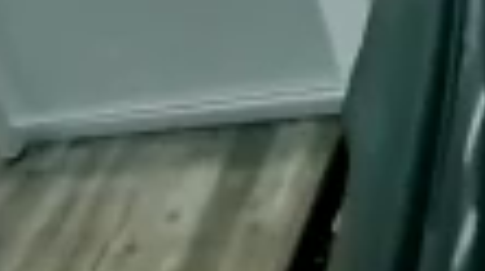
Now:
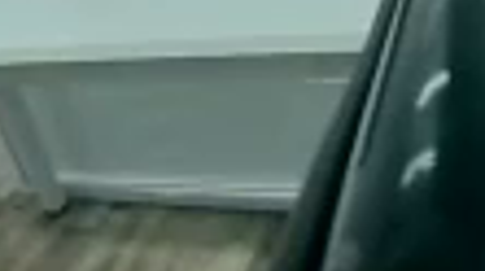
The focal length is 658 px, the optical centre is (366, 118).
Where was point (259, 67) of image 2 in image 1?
out of view
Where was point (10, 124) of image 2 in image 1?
out of view
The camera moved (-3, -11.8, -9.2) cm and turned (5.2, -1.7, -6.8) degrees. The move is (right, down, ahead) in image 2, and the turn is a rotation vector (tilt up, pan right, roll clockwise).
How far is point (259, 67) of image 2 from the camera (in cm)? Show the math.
Same point in image 1: out of view, so can't triangulate
Estimated depth ≈ 69.4 cm
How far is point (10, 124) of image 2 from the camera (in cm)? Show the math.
Same point in image 1: out of view, so can't triangulate
Estimated depth ≈ 162.3 cm
